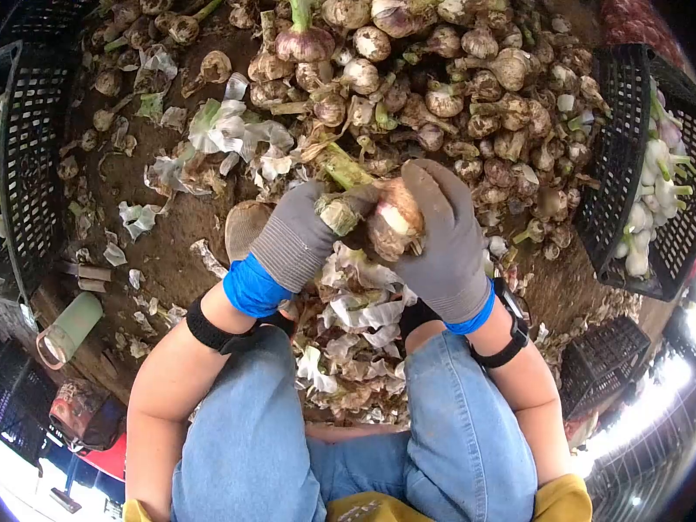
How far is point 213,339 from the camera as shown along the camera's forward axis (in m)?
0.193

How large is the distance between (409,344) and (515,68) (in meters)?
0.400

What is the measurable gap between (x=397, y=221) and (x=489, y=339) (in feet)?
0.528

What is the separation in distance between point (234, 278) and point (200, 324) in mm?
51

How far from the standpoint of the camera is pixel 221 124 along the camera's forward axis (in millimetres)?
277

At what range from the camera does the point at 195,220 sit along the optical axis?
0.391 m

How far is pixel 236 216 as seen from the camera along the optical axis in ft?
1.140

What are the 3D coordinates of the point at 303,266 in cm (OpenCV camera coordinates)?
(-3.3, 0.4, 19.3)

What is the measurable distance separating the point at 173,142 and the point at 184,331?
0.309 metres

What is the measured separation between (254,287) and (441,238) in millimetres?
142

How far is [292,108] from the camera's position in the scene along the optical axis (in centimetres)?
28.5

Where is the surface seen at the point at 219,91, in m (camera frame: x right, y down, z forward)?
(-0.179, -0.242, 0.289)

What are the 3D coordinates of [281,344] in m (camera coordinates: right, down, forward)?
(-0.074, 0.094, 0.280)

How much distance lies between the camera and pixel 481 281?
216 mm

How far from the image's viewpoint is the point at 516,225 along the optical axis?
1.595 feet

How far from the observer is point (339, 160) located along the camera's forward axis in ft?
0.647

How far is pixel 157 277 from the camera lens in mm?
442

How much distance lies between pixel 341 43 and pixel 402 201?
0.226 metres
